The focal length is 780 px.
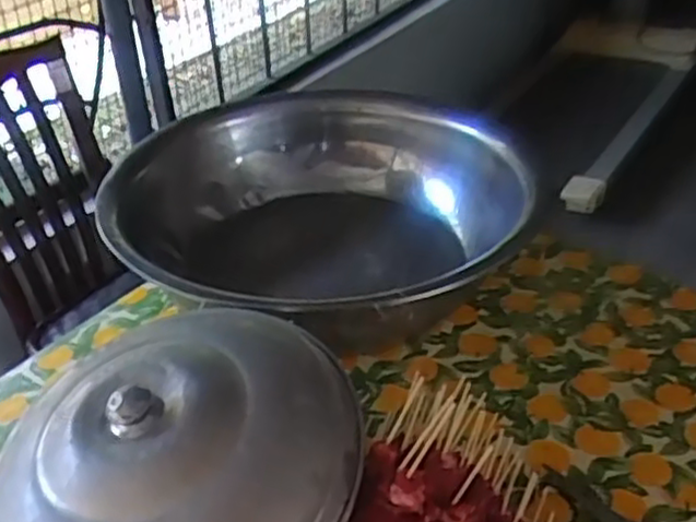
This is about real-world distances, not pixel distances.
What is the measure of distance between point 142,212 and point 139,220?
1.2 cm

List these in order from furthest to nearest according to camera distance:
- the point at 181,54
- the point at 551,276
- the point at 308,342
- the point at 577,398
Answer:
the point at 181,54, the point at 551,276, the point at 577,398, the point at 308,342

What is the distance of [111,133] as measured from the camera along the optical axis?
7.687 feet

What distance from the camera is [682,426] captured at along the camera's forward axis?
92.6cm

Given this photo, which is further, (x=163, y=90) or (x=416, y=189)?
(x=163, y=90)

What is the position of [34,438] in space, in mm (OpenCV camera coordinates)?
(-294, 166, 709)

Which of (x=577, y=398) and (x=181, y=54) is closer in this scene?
(x=577, y=398)

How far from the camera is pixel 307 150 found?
50.14 inches

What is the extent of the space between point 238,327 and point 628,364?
53.3 cm

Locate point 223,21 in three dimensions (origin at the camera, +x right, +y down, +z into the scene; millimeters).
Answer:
(-369, -704, 2336)

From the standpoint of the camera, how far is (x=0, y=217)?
5.104ft

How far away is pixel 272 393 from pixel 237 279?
0.537 meters

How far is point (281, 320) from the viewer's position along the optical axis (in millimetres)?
824

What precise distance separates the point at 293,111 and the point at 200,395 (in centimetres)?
81.3

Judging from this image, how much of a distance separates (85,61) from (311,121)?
779 mm

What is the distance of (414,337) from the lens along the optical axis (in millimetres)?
1048

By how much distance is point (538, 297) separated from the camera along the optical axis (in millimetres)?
1153

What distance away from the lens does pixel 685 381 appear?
995 mm

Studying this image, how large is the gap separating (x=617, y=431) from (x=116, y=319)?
685mm

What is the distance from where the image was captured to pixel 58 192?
1.697m

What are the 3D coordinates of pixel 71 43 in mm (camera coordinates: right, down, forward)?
(-640, -504, 1810)

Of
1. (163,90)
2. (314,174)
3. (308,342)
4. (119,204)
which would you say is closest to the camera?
(308,342)
